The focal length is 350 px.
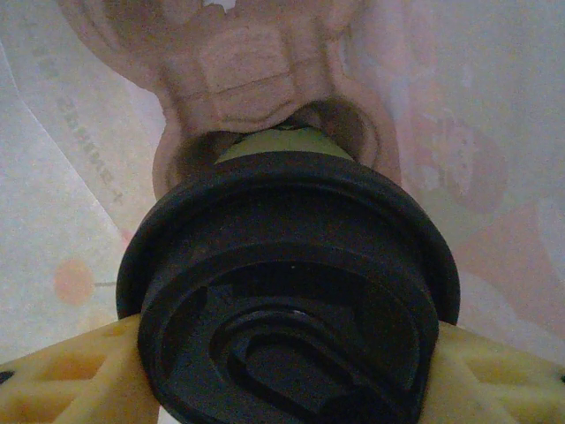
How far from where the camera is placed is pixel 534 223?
215mm

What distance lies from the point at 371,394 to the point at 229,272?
0.044 meters

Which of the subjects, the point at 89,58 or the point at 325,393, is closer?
the point at 325,393

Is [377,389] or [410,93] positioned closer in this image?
[377,389]

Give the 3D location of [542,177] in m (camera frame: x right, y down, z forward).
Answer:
(0.153, -0.020, 0.201)

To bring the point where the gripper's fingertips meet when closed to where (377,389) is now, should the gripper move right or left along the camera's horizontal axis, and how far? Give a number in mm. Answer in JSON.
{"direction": "right", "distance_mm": 21}

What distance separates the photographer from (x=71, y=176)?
18.6 centimetres

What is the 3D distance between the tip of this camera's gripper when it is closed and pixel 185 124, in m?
0.085

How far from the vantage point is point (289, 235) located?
6.7cm

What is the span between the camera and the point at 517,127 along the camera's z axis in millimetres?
188

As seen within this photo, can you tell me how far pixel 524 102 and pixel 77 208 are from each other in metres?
0.251

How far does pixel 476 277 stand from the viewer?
234 mm

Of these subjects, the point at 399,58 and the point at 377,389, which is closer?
the point at 377,389

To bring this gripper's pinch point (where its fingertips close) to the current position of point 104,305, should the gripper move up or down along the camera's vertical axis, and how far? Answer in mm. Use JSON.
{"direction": "down", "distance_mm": 27}

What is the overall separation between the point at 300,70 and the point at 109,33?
0.068 m

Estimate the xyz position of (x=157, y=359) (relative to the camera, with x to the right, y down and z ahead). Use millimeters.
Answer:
(-27, 33, 76)

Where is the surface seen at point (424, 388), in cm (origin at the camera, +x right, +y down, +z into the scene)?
(3.5, 4.3, 8.4)

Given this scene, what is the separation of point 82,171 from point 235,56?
11.6cm

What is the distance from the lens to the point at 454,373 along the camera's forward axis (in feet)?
0.231

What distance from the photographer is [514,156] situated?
19.6 centimetres

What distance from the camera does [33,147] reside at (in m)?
0.177

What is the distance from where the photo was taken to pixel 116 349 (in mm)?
73

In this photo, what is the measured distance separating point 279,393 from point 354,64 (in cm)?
14.9

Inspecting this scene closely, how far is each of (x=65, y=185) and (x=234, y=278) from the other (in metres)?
0.162

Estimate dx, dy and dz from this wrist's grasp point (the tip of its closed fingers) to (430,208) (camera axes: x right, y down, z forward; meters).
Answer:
(0.090, -0.036, 0.116)
